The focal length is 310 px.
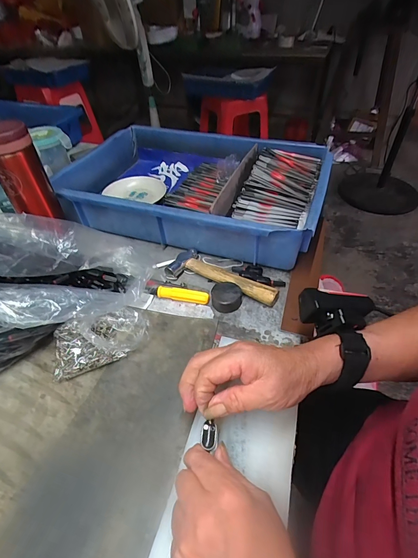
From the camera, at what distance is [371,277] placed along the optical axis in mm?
1347

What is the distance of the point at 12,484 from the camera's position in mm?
272

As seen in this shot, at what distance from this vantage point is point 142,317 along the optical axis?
38.9 cm

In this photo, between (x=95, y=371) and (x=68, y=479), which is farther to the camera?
(x=95, y=371)

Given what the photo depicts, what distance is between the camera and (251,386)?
0.843 ft

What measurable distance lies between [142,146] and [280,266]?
45.3 cm

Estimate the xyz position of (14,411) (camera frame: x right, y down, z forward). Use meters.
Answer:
(-0.199, 0.136, 0.318)

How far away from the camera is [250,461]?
26.6 cm

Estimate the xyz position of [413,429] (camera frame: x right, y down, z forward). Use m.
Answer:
(0.146, 0.108, 0.222)

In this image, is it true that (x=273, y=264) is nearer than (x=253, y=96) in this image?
Yes

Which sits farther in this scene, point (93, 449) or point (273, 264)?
point (273, 264)

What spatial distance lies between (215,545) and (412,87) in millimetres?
1806

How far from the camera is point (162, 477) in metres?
0.27

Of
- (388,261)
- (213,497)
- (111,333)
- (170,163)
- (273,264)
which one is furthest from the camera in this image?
(388,261)

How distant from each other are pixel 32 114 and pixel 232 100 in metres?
1.10

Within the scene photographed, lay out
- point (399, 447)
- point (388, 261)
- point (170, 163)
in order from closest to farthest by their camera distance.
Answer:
point (399, 447) → point (170, 163) → point (388, 261)

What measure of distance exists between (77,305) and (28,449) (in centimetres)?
14.3

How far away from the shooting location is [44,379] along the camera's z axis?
1.115 ft

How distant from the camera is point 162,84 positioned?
7.085 ft

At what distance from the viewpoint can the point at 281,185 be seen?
51.7 centimetres

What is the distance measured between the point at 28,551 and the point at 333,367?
0.934 feet

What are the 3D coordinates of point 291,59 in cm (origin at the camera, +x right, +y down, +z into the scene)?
(50.6, -135.0, 190.9)

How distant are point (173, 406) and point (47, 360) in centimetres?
15.9
